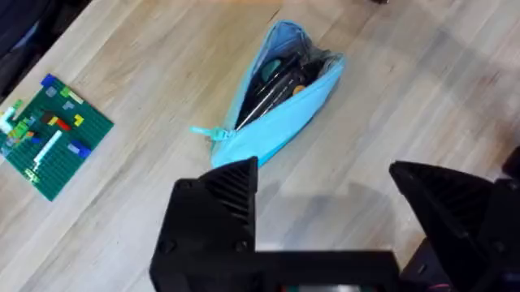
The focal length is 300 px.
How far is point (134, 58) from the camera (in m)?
0.52
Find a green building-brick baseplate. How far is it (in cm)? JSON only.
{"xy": [57, 102], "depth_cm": 51.8}
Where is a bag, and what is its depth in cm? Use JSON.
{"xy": [261, 137], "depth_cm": 39.0}
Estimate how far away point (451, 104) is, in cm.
43.4
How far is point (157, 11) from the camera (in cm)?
53.9
